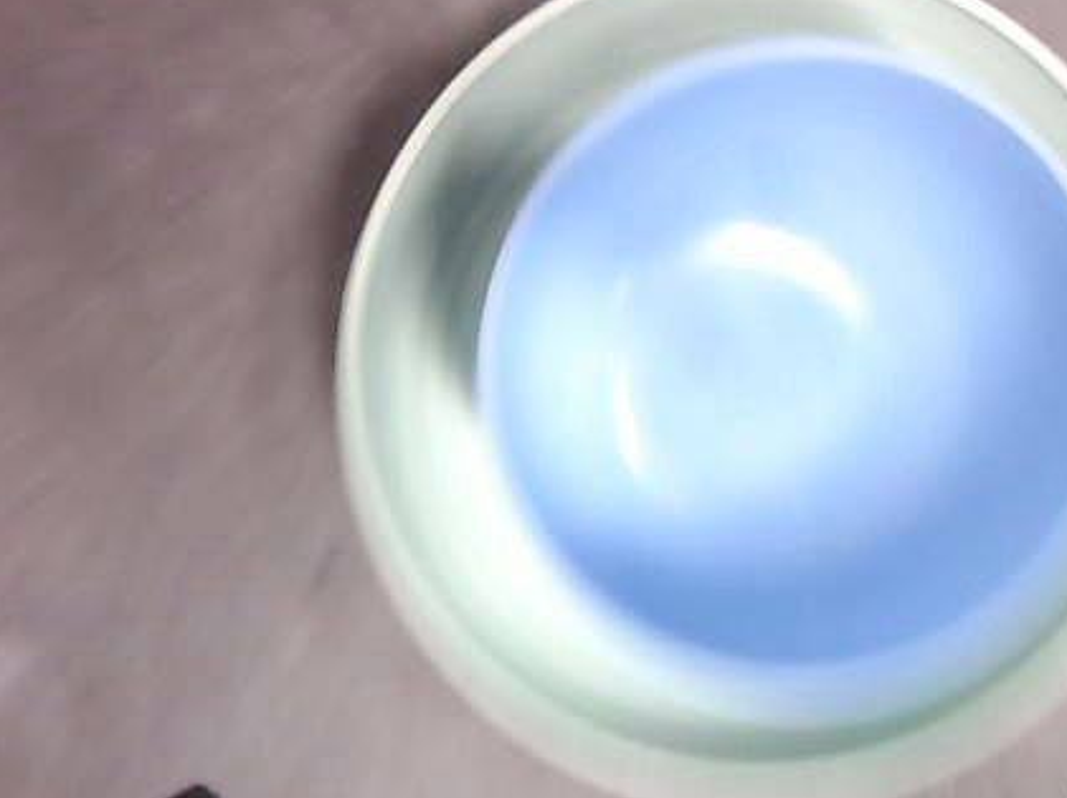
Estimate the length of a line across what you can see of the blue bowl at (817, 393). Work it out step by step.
Actual span ≈ 13.4 cm
Edge pixels: (740, 664), (893, 52)
Apparent span = sqrt((893 - 740)^2 + (664 - 52)^2) = 631 px
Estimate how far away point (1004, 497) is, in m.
0.263
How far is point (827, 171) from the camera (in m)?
0.271
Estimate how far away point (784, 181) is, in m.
0.274
